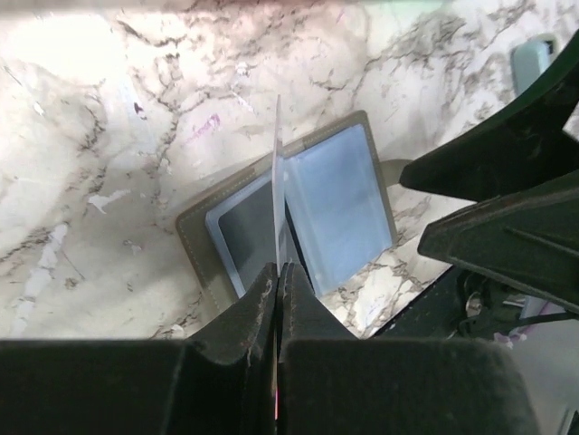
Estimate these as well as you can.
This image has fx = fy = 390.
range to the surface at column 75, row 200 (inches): 6.9
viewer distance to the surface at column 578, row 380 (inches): 26.0
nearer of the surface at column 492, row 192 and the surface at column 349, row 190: surface at column 492, row 192
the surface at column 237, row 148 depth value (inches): 8.6
